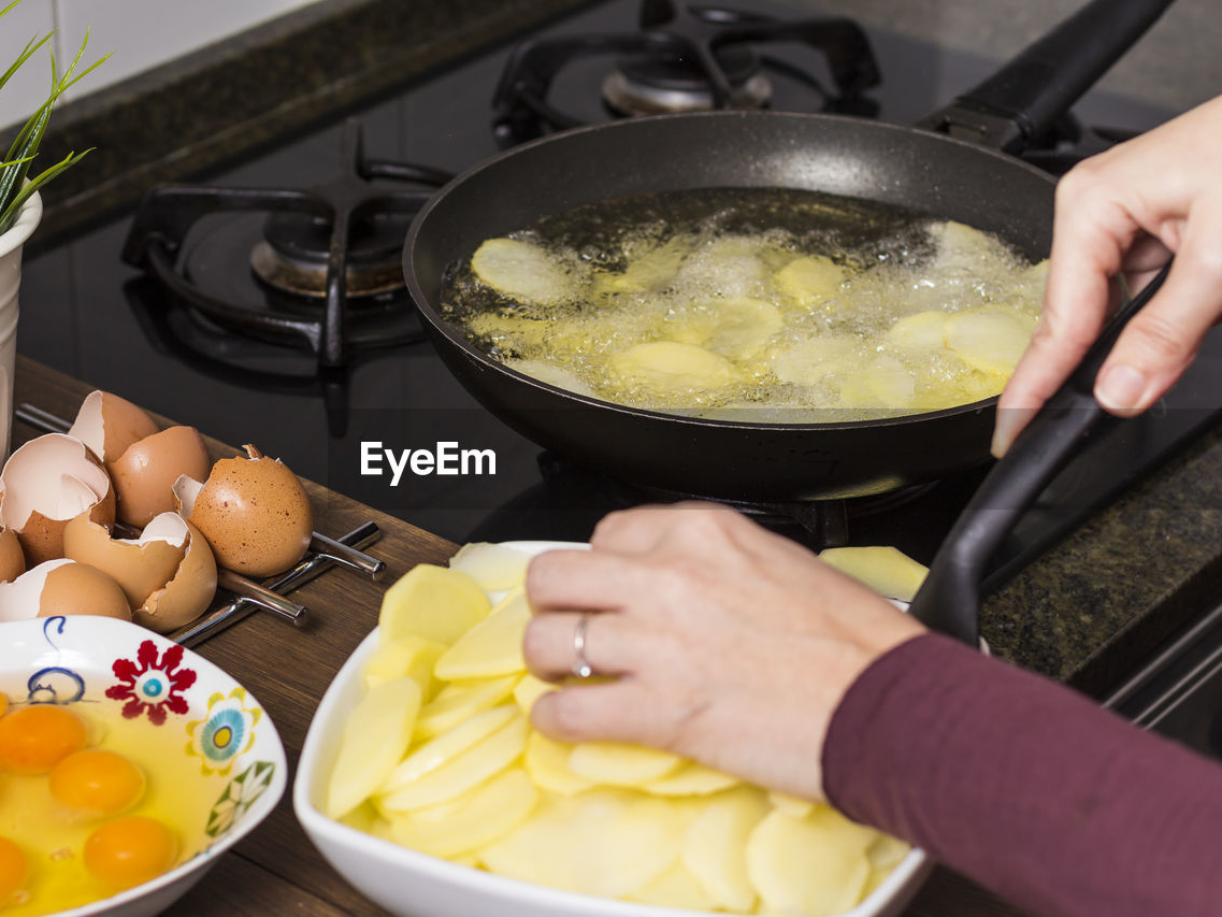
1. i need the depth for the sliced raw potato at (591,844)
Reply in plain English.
The depth is 21.4 inches.
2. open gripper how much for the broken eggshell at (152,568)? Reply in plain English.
The broken eggshell at (152,568): about 1.5 inches.
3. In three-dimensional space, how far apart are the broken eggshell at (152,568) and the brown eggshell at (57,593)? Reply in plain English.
Somewhere around 1.4 inches.
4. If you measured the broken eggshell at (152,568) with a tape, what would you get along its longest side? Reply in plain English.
I make the broken eggshell at (152,568) about 2.1 inches.
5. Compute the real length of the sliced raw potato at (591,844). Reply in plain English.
around 2.1 inches
